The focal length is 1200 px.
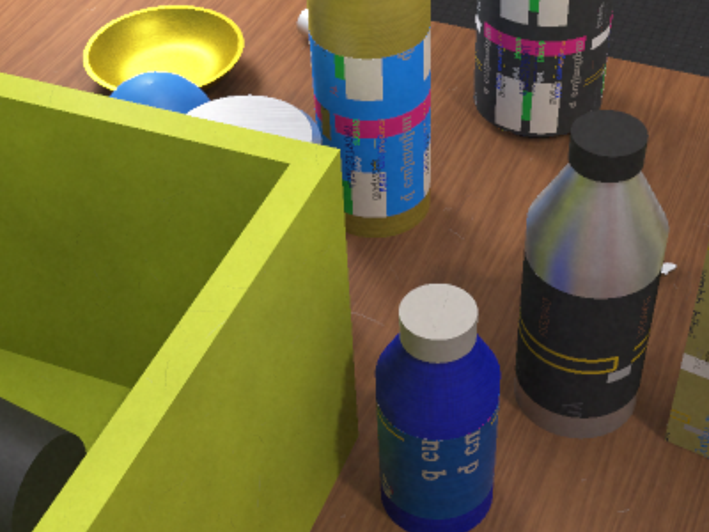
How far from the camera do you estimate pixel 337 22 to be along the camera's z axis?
0.568 meters

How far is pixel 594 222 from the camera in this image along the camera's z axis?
0.474 m

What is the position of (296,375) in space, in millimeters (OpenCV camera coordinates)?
(-22, 42, 457)

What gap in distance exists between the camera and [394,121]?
1.988ft

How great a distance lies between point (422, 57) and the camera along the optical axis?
59.4cm

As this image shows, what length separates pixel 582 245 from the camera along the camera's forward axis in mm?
477

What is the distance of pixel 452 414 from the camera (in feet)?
1.511

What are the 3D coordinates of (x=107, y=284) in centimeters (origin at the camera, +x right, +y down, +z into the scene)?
(-11.0, 0.8, 53.3)

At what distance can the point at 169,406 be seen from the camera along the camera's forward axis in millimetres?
357

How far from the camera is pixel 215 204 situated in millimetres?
469

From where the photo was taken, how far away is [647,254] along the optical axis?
48.1cm

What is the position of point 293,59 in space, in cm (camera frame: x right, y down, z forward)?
(-4.0, -13.5, 78.7)
